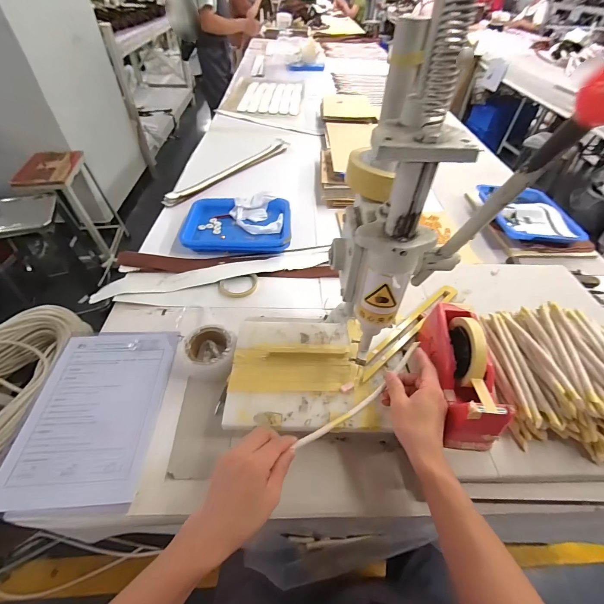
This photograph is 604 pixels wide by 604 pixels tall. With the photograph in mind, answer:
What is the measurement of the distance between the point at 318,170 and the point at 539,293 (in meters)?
0.760

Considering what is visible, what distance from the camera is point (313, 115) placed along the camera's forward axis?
4.900 feet

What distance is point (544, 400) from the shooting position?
42.7 centimetres

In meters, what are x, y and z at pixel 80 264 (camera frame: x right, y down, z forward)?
(-1.018, -0.171, 1.419)

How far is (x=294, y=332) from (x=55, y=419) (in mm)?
416

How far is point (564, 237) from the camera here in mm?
804

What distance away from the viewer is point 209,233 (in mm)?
830

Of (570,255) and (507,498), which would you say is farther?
(570,255)

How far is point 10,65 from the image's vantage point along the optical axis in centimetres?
126.0

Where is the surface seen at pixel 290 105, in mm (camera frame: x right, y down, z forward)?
(-58, -1000, 1576)

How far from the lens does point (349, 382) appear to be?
0.504 metres

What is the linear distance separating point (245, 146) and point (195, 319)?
83.4 cm

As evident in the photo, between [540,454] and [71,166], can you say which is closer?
[540,454]

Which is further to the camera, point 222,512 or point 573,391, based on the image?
point 573,391

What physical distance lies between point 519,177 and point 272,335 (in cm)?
41.9

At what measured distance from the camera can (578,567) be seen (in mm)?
926

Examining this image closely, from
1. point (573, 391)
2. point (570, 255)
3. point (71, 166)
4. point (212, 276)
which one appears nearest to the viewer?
point (573, 391)

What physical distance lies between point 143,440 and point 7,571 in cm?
87.6

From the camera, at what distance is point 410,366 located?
52.5cm

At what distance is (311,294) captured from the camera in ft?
2.369

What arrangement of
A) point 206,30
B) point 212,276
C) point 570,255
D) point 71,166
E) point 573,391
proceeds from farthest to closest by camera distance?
1. point 206,30
2. point 71,166
3. point 570,255
4. point 212,276
5. point 573,391

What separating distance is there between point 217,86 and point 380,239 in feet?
6.715

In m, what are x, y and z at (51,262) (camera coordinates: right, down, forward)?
(-1.286, -0.203, 1.589)
